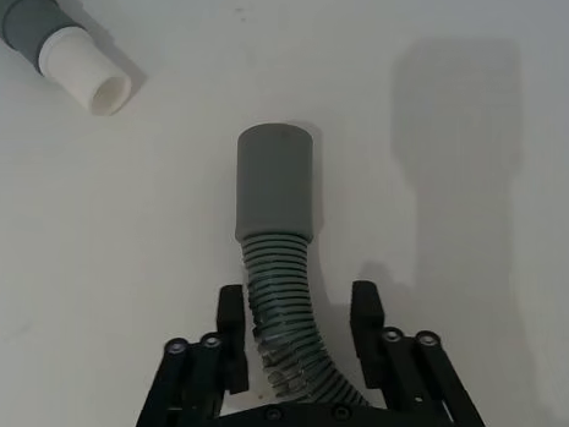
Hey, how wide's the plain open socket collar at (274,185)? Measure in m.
0.028 m
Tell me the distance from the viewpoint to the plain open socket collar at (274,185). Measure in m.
0.174 m
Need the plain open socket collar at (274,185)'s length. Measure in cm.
4.2 cm
